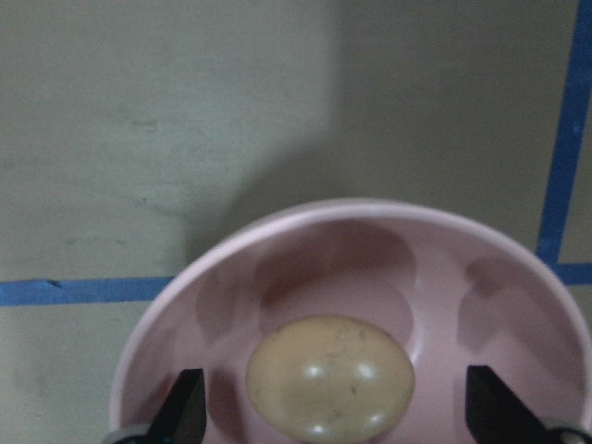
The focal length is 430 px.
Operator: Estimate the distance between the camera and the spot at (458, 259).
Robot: 14.2 cm
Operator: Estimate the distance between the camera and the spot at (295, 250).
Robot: 15.0 cm
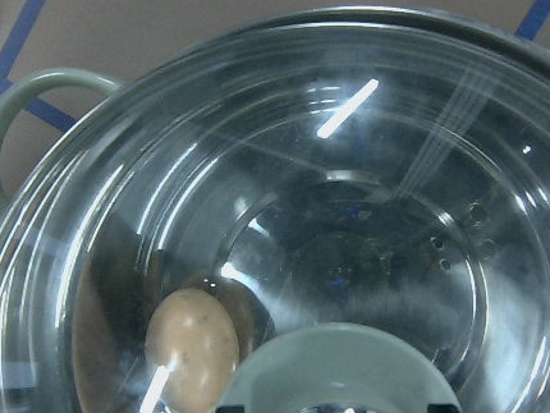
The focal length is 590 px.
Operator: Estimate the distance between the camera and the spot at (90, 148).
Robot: 20.4 cm
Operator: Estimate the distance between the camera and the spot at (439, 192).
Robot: 26.6 cm
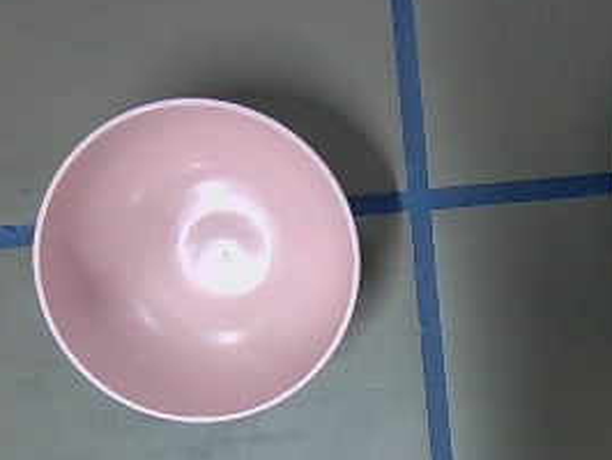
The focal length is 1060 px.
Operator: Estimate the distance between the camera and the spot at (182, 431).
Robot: 51.6 cm
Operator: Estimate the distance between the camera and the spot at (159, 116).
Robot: 45.6 cm
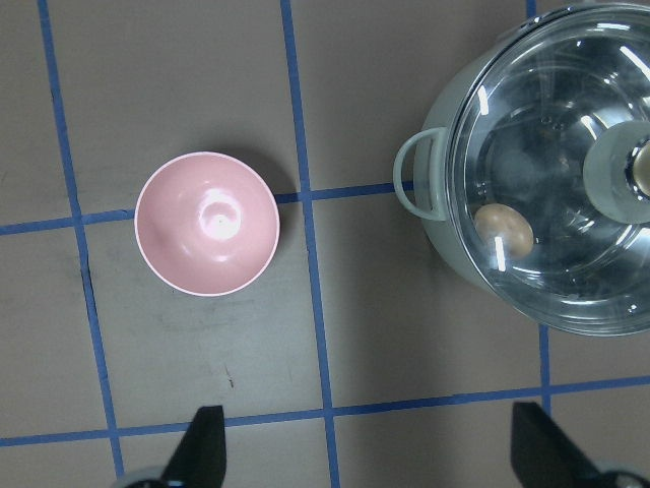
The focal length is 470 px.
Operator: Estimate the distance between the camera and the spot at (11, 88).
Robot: 47.5 cm
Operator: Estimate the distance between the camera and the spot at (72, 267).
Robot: 49.9 cm
